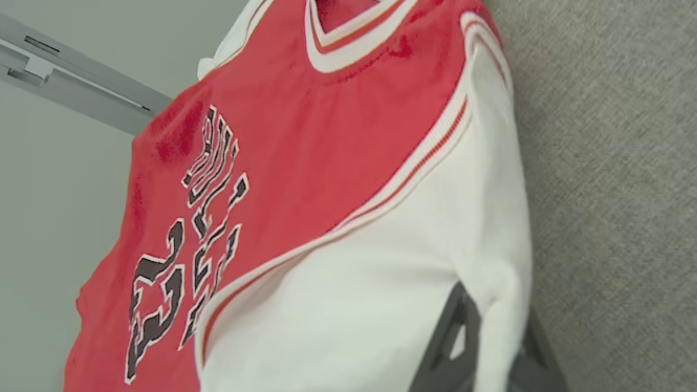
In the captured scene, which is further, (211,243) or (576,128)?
(211,243)

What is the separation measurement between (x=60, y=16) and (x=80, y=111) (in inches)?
4.75

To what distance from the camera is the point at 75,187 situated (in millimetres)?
823

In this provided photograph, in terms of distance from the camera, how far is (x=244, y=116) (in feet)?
1.005

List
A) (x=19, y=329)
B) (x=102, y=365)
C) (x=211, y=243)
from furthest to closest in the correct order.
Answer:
(x=19, y=329), (x=102, y=365), (x=211, y=243)

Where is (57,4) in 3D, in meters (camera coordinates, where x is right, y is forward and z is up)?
(-0.327, 0.693, 0.216)

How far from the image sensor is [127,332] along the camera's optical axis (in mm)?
347

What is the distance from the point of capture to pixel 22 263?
869 mm

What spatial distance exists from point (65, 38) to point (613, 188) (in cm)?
73.7

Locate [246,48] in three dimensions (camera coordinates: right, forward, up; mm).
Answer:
(-60, 353, 90)

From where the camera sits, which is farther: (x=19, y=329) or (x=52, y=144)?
(x=19, y=329)

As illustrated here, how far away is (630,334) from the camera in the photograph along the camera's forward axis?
10.8 cm

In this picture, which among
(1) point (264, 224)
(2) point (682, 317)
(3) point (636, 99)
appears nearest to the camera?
(2) point (682, 317)

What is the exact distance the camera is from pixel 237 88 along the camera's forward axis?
332 mm

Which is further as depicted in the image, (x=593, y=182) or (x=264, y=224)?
(x=264, y=224)

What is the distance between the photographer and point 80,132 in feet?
2.566

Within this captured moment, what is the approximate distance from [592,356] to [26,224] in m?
0.883

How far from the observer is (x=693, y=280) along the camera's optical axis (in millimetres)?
100

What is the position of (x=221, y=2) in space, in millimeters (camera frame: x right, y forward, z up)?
(-153, 723, 240)

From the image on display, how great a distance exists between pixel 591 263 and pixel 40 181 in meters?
0.834

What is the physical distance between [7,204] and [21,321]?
0.735 ft

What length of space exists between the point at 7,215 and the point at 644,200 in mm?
887

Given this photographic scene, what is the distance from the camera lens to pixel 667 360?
0.100 m
